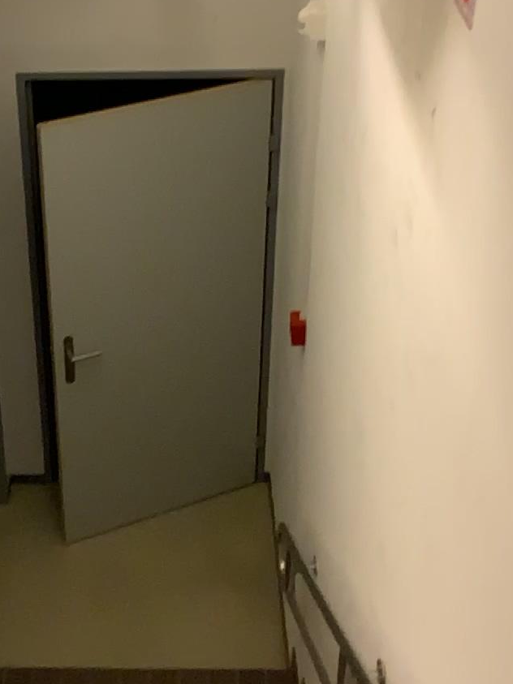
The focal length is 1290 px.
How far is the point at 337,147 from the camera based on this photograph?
342 cm

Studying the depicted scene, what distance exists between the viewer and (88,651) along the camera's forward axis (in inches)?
192

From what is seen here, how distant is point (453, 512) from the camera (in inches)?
86.1

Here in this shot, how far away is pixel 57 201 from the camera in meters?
4.60

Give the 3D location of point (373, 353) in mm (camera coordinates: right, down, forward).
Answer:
(262, 25, 2941)

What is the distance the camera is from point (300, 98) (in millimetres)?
4585

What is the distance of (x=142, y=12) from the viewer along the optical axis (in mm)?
4601

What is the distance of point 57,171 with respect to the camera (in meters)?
4.54

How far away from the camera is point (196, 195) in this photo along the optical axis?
4923 mm

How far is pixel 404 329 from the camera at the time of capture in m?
2.58
